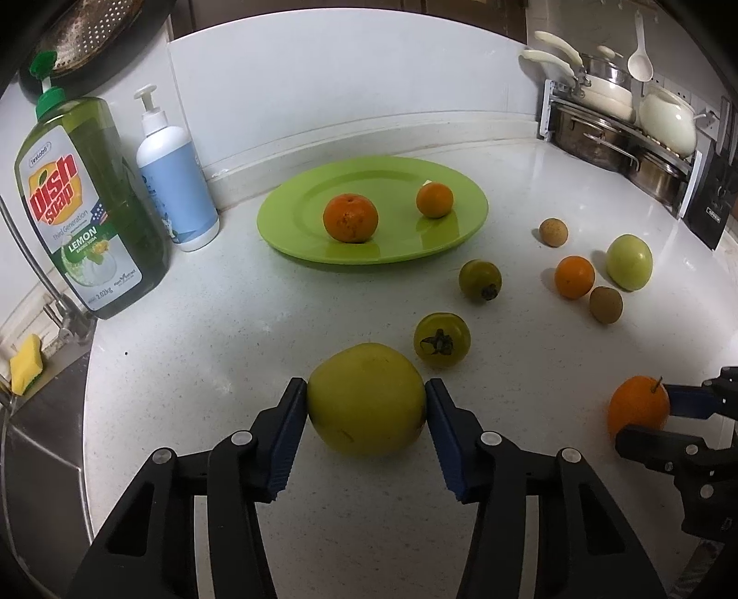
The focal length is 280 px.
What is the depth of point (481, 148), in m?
0.411
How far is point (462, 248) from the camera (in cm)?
21.8
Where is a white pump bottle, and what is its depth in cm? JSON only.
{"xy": [175, 180], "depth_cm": 19.9}
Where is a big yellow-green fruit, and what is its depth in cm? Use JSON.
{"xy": [367, 417], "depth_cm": 9.3}
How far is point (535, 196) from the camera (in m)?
0.282
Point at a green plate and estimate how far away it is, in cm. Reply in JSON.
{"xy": [295, 231], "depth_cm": 23.0}
